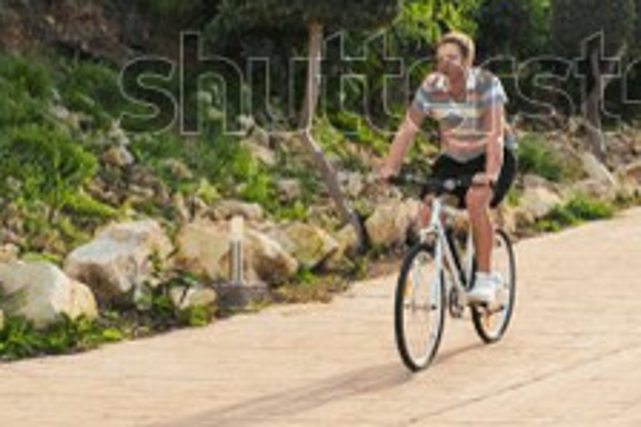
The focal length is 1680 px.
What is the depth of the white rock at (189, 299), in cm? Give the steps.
Edge pixels: (169, 295), (216, 294)
Physical size ≈ 34.2 cm
Size in pixels = √((216 − 169)² + (295 − 294)²) = 47 px
Depth = focal length × physical size ÷ size in pixels = 1680 × 34.2 ÷ 47 = 1222.5 cm
